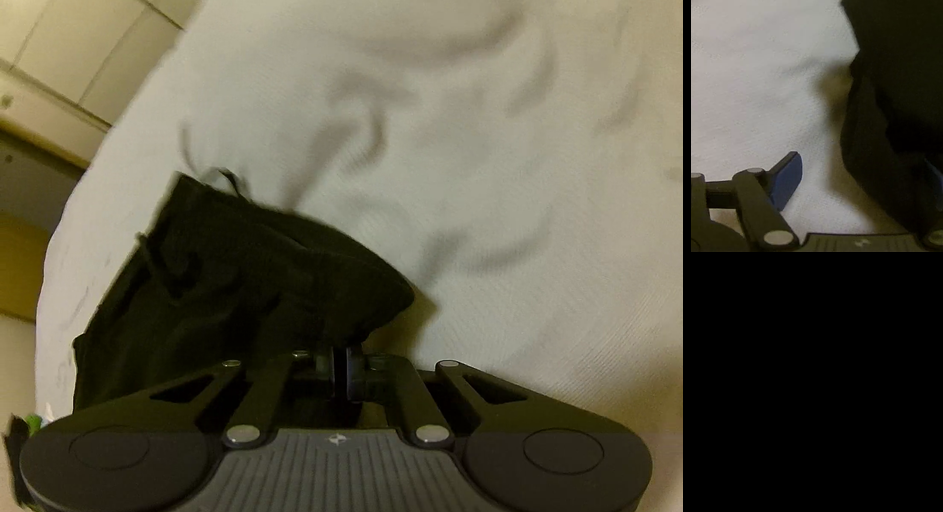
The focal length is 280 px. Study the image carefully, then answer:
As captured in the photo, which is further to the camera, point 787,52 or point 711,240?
point 787,52

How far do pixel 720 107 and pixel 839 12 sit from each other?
0.366ft

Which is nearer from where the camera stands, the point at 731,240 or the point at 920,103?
the point at 731,240

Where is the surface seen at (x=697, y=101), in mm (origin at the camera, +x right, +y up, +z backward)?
(-86, 15, -189)

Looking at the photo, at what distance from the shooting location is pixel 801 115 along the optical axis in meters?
0.191

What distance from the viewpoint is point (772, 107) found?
19.1cm

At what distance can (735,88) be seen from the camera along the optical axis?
0.629 ft

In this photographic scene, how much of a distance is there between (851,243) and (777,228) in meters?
0.020

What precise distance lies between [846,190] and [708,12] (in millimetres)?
166

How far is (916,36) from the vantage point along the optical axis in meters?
0.155

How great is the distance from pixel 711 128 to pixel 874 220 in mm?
126

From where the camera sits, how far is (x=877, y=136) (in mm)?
142

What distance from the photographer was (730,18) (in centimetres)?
19.7

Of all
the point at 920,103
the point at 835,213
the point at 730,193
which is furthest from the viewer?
the point at 835,213

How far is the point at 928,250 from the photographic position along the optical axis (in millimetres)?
59

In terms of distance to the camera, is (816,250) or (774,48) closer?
(816,250)

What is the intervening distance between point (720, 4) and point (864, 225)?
192 millimetres

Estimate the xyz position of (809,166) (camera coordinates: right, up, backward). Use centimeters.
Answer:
(-0.5, -2.7, -18.6)

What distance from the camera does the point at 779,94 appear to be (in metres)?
0.192

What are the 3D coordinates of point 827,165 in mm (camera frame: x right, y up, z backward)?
(6, -26, -187)

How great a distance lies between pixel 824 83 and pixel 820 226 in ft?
0.319

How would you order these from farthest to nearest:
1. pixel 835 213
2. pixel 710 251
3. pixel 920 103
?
pixel 835 213 → pixel 920 103 → pixel 710 251

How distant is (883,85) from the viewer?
0.156 meters
